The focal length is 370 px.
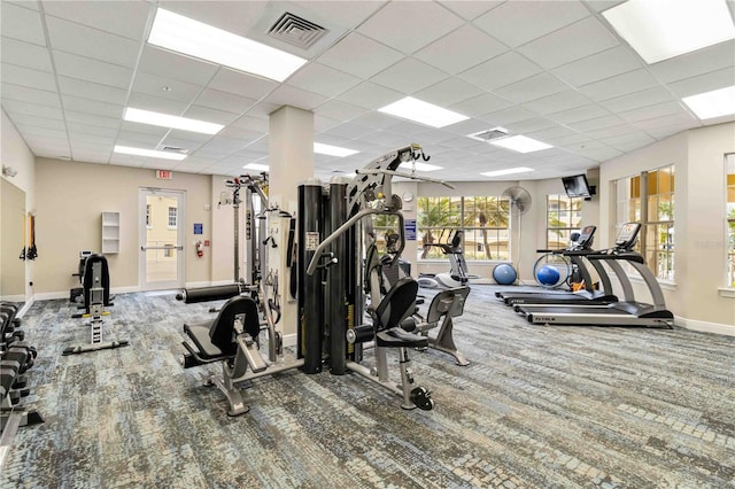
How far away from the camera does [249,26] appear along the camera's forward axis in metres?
2.66

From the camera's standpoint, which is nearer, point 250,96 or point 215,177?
point 250,96

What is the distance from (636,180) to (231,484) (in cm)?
766

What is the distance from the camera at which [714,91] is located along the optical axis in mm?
3768

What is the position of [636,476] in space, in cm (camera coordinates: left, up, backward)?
(-141, -122, -194)

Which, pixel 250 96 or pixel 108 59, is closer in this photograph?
pixel 108 59

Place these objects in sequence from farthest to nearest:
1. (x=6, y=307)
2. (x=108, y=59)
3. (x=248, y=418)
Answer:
(x=6, y=307)
(x=108, y=59)
(x=248, y=418)

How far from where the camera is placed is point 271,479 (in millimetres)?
1911

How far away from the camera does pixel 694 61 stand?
3.16 meters

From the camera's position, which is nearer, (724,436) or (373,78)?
(724,436)

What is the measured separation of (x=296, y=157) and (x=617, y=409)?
3.80 metres

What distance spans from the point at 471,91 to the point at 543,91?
0.74 m

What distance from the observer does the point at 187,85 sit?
3.67m

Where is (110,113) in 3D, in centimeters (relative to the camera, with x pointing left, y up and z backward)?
(307, 157, -444)

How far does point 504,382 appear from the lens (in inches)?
125

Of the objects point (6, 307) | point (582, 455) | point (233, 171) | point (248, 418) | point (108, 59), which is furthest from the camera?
point (233, 171)

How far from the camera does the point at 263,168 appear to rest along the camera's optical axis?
26.1ft

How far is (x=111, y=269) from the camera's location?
7.71 meters

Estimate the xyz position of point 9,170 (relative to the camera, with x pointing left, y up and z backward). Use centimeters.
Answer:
(433, 90, -449)

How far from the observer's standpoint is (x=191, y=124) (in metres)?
4.95

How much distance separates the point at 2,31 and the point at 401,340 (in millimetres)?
3632

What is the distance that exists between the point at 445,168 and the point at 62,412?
7116 millimetres

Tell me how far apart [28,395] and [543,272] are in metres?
9.13
